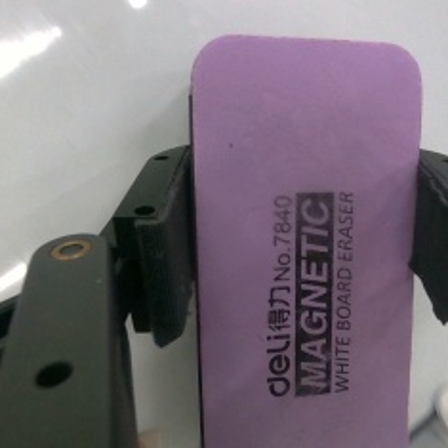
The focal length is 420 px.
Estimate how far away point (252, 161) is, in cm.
9.7
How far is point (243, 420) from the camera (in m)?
0.103
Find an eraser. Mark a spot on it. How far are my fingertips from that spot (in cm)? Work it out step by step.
Where the fingertips would meet: pixel (293, 201), depth: about 10.8 cm
Eraser: pixel (305, 111), depth: about 9.7 cm
Ahead = object depth - fingertip depth = 9.7 - 10.8 = -1.1 cm
Right of the fingertips: about 0.3 cm
Down from the fingertips: about -2.1 cm
Total distance = sqrt(ahead^2 + right^2 + down^2) = sqrt((-1.1)^2 + 0.3^2 + (-2.1)^2) = 2.4 cm
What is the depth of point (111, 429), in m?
0.046
